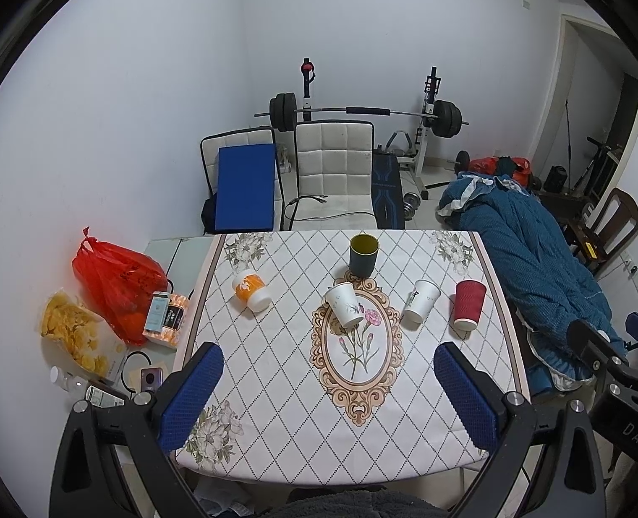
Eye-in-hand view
How far is the dark green cup at column 363, row 254 from the blue quilt at column 526, row 256? Tell me briefly.
My estimate is 126.6 cm.
Looking at this photo, what's the depth of the spot at column 178, row 152? Tell me briefly.
100.9 cm from the camera.
Nearer to camera: the spot at column 208, row 202, or the spot at column 512, row 337? Tell me briefly.
That's the spot at column 512, row 337.
Tell me the distance from the viewpoint to the blue quilt at column 526, row 256. Tell me briefly.
I'd say 116.6 cm.
Going by depth from the camera, is the dark green cup at column 363, row 254 the nearer one relative to the table at column 283, row 403?
no
Give the depth of the red bag at column 115, row 277 relative to the camera. Tell me briefly.
Depth: 50.7 cm.
Camera distance of the red ribbed cup at column 469, row 305? Tell me briefly.
It's roughly 56.0 cm from the lens.
Find the depth of the spot at column 434, row 456. Tell me briefly.
Its depth is about 38.2 cm.
